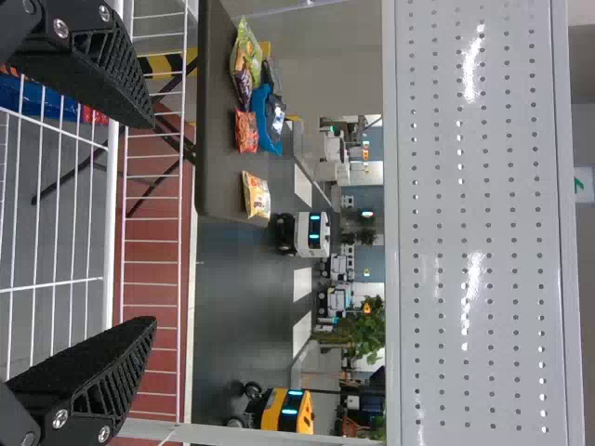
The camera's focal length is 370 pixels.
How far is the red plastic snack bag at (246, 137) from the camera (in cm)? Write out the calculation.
Real span ~ 15.2 cm
Edge pixels: (246, 112), (247, 151)
Span in the image = sqrt((247 - 246)**2 + (151 - 112)**2) = 39 px
Distance = focal length * real span / span in the image = 370 * 15.2 / 39 = 144.2 cm
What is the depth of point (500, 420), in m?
0.37
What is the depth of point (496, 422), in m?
0.37
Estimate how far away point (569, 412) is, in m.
0.36
